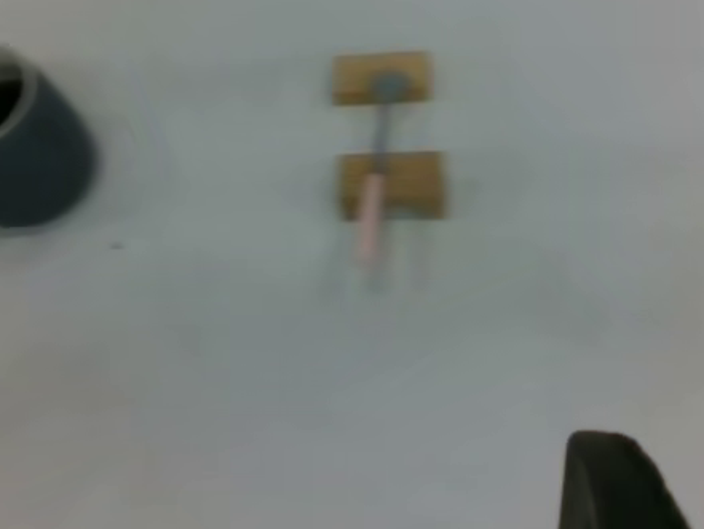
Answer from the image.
Between the point at [240, 459] and the point at [631, 75], the greater distance from the camera belongs to the point at [631, 75].
The point at [498, 400] appears at a camera distance of 0.511 m.
The direct distance between the point at [240, 459] and the point at [87, 413] works out to 0.093 m.
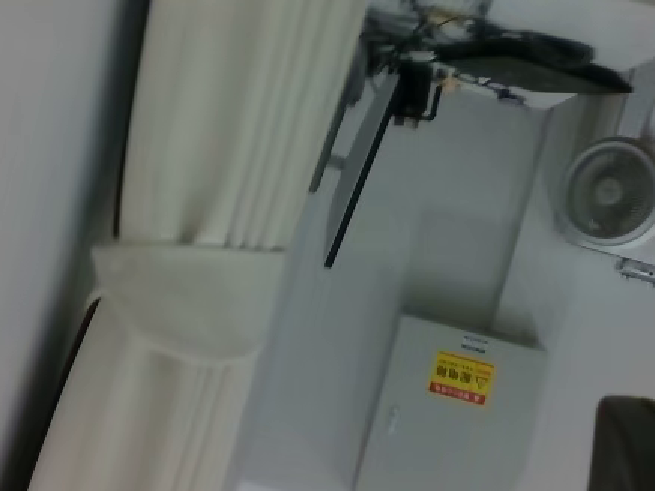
Between the point at [185, 397] and the point at [546, 251], the greater distance from the camera belongs to the point at [546, 251].
The point at [427, 394] appears at a camera distance of 3.050 m.
The direct distance between the point at [217, 24] and the point at [5, 296] works out to 0.276 m.
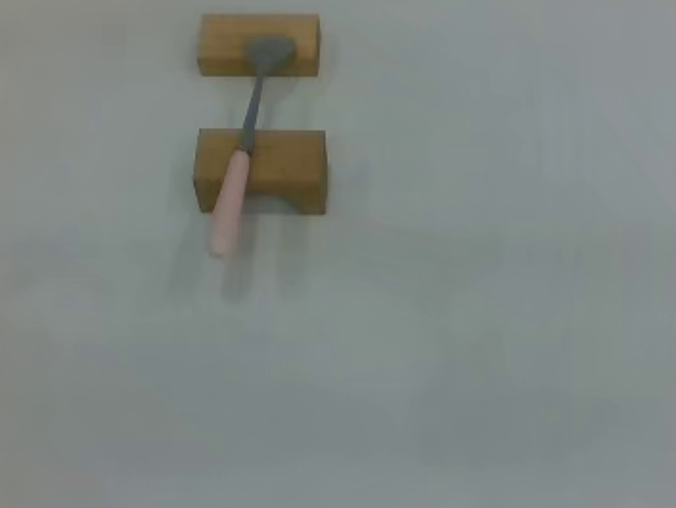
Between the point at [583, 355] and the point at [630, 92], the greater distance from the camera belongs to the point at [630, 92].
The point at [228, 12] appears at a camera distance of 0.639 m.
The direct distance between the point at [228, 12] and the point at [583, 355] works out to 0.271 m.
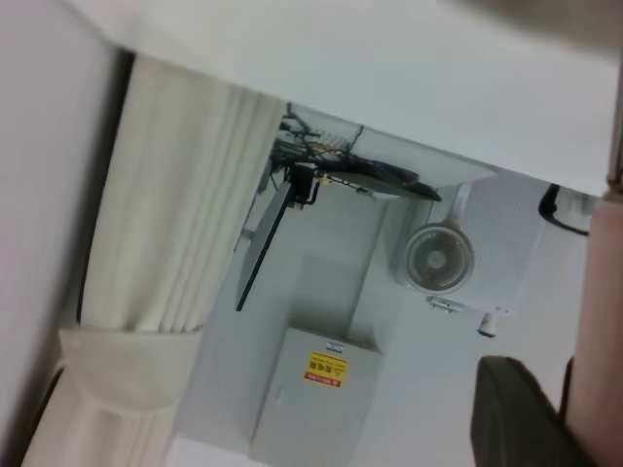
The point at [271, 324] appears at a camera distance of 3.022 m.
The direct distance between the point at [434, 309] and the point at [42, 259] works out to 2.593 m.
